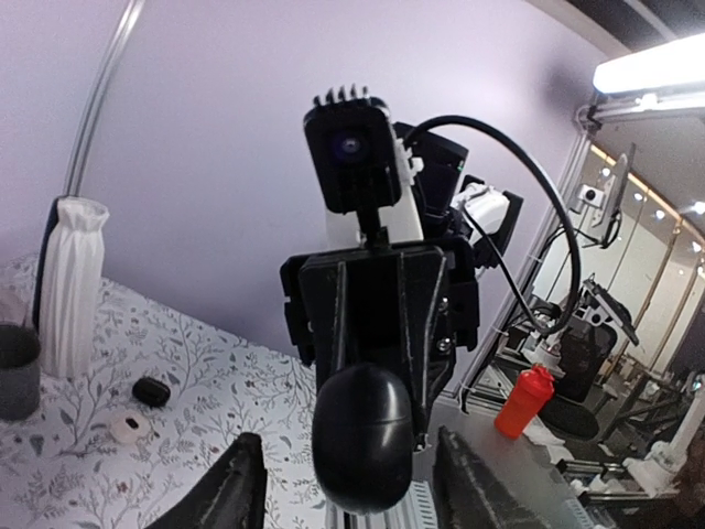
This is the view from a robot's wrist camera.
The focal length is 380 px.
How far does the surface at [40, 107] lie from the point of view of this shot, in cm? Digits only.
50.0
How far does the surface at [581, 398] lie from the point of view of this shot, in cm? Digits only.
200.4
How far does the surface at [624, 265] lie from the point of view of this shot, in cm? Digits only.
359.1
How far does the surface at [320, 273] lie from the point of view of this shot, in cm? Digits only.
16.9
